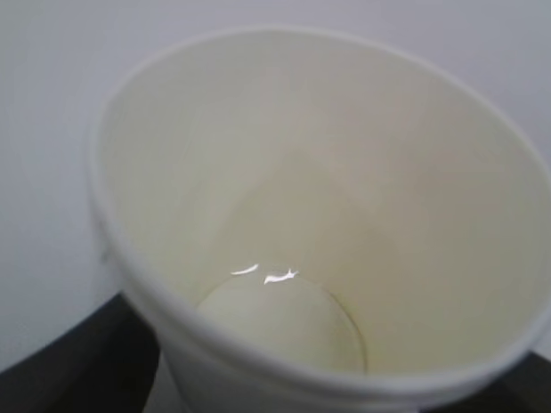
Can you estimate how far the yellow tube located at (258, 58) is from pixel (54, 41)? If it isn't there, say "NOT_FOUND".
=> NOT_FOUND
how far is it pixel (365, 89) to pixel (53, 44)
=> ~20 cm
Can you see the cup?
=> yes
Looking at this photo, what's the depth of pixel (20, 61)?
=> ~21 cm
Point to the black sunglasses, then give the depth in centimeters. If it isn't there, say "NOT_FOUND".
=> NOT_FOUND
